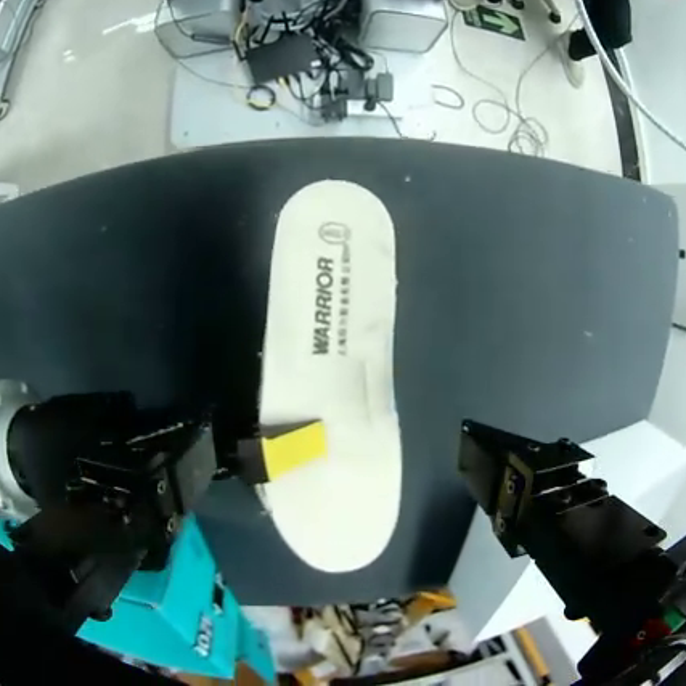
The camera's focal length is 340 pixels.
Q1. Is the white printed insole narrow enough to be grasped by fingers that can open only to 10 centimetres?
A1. Yes

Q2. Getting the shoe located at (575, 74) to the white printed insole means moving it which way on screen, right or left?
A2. Left

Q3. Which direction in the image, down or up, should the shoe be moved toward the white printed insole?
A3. Down

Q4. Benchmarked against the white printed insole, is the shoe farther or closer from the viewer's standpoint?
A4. Farther

